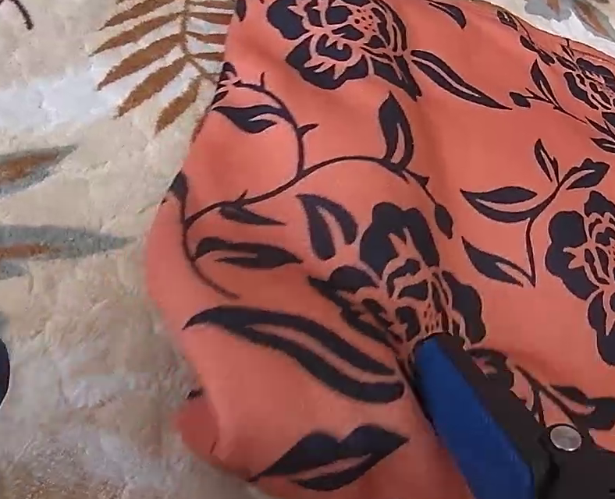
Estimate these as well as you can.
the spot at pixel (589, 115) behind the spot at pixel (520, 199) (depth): 45 mm
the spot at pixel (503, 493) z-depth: 77 mm
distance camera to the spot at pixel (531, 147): 185 mm
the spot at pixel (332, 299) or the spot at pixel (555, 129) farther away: the spot at pixel (555, 129)
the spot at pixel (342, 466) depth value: 101 mm
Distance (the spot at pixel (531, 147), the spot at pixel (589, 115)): 71 mm
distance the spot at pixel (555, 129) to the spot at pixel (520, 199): 52 mm
